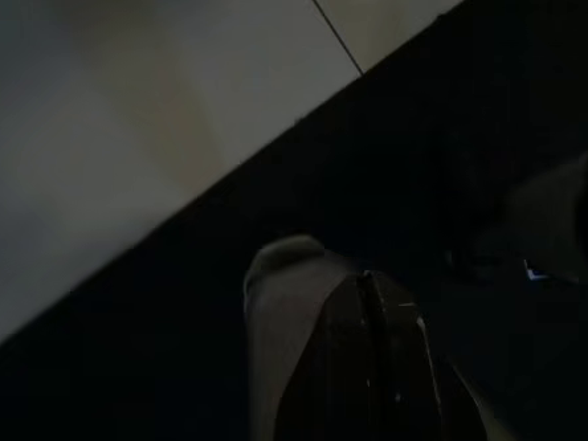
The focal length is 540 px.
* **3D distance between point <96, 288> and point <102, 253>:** 35 millimeters
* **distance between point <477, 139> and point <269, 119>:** 226 millimeters
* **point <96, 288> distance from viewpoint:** 555 millimeters
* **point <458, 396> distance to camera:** 73 millimeters
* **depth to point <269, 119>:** 570 millimeters
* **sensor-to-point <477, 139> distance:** 579 millimeters
